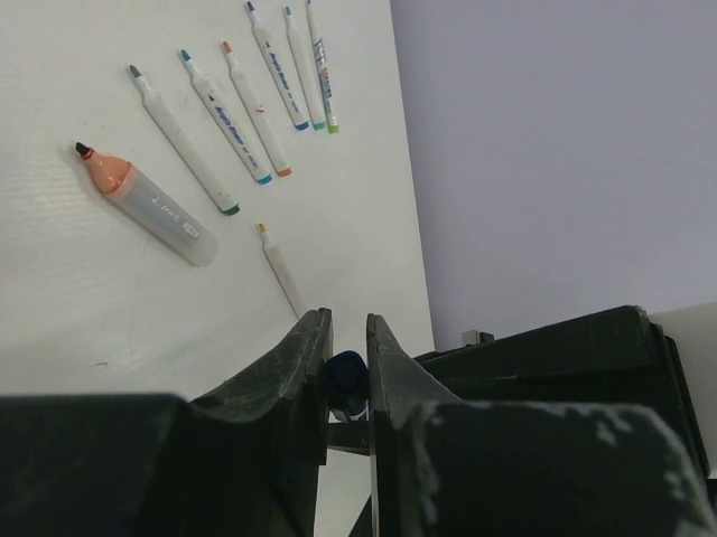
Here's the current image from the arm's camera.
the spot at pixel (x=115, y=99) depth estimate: 24.3 centimetres.
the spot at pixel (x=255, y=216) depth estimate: 35.2 centimetres.
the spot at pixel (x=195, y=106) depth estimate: 29.8 centimetres.
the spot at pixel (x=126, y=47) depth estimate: 25.0 centimetres.
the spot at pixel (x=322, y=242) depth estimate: 44.6 centimetres.
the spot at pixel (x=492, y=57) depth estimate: 68.6 centimetres.
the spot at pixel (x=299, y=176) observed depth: 41.3 centimetres.
